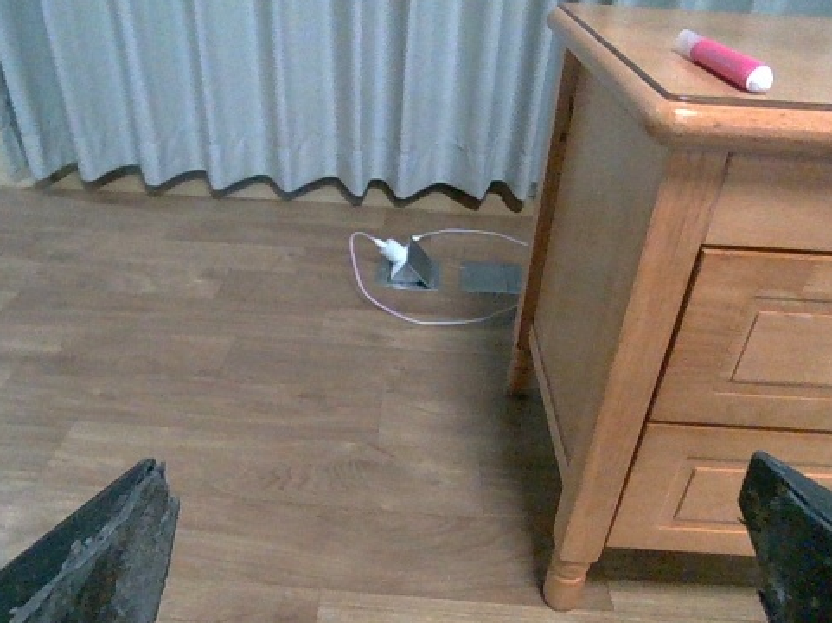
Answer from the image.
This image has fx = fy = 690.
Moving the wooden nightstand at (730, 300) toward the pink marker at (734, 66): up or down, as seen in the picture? up
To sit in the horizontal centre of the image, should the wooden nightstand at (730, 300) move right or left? left
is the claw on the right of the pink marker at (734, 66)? nope
